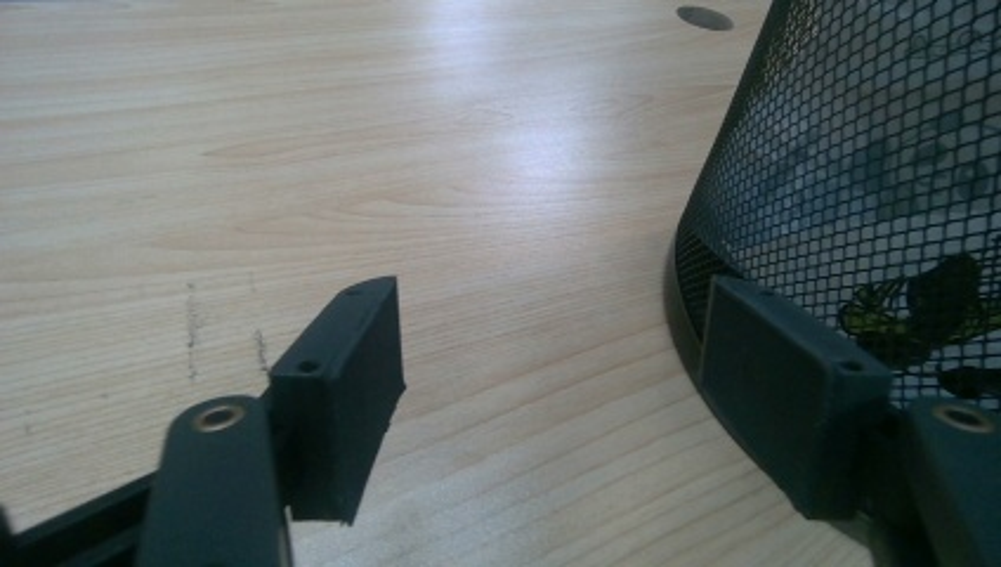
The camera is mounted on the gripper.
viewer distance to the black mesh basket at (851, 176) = 13.9 centimeters
